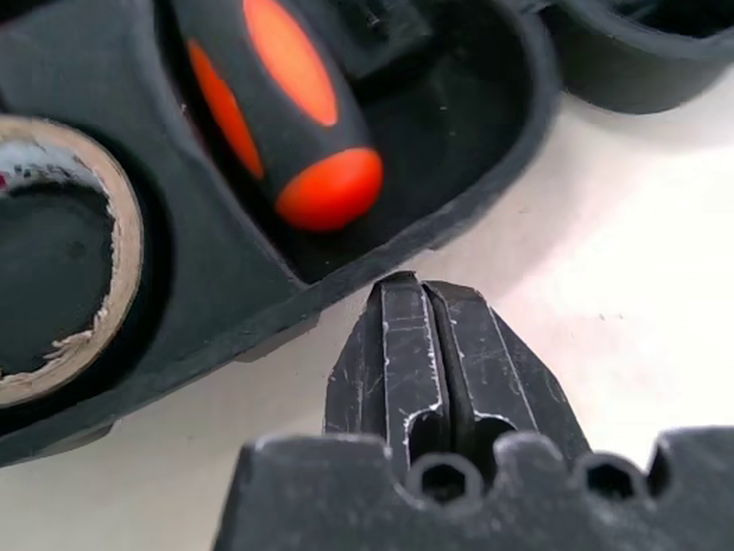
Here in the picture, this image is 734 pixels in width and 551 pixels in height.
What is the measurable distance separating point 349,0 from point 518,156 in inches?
2.36

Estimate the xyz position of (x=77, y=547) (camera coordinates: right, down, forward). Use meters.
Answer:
(-0.060, 0.057, 0.117)

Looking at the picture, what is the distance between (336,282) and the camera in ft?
0.289

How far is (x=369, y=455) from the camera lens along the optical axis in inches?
2.03

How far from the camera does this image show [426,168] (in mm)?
132

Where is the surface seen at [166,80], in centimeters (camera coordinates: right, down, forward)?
(-4.1, -4.0, 11.6)

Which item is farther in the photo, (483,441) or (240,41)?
(240,41)

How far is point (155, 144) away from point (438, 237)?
61 mm

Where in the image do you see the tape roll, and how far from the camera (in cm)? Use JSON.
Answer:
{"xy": [11, 282], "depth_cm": 12.0}

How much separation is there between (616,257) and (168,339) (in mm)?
102

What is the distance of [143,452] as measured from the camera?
122 mm

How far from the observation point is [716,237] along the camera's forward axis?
0.132 metres

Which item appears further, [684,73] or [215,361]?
[684,73]

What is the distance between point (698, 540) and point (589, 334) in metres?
0.087

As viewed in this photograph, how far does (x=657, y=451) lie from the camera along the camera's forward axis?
53 mm

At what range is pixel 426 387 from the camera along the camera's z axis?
66mm

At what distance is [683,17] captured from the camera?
12.8 cm

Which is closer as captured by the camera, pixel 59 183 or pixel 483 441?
pixel 483 441
